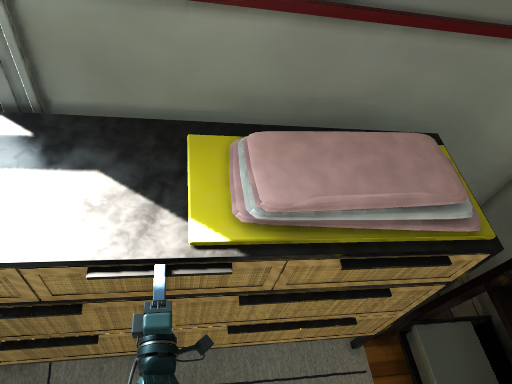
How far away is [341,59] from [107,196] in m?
0.638

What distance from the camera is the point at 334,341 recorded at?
5.164 feet

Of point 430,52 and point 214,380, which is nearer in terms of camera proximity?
point 430,52

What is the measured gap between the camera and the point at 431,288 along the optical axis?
1045 millimetres

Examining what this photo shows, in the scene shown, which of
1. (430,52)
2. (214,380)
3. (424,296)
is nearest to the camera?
(430,52)

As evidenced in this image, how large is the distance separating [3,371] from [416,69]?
1649mm

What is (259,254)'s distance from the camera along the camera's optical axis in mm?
754

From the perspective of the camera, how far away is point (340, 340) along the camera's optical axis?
1581 millimetres

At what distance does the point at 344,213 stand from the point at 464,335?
1.025m

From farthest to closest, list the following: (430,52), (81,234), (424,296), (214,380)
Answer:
(214,380), (424,296), (430,52), (81,234)

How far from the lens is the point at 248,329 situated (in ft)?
3.615

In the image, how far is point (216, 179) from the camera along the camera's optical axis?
2.715ft

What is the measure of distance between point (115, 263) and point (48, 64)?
1.595ft

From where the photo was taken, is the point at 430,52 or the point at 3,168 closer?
the point at 3,168

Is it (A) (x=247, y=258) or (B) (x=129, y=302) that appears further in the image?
(B) (x=129, y=302)

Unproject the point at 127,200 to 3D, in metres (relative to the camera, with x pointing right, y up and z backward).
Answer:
(-0.269, -0.018, -0.774)

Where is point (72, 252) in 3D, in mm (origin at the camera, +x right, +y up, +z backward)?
(-340, -112, -686)

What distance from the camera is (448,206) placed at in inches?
32.77

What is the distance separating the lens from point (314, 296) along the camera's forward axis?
947 millimetres

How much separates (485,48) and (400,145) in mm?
355

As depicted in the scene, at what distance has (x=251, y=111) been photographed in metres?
1.018

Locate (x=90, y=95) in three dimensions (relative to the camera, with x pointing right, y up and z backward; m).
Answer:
(-0.408, 0.238, -0.913)

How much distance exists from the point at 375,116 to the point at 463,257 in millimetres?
455
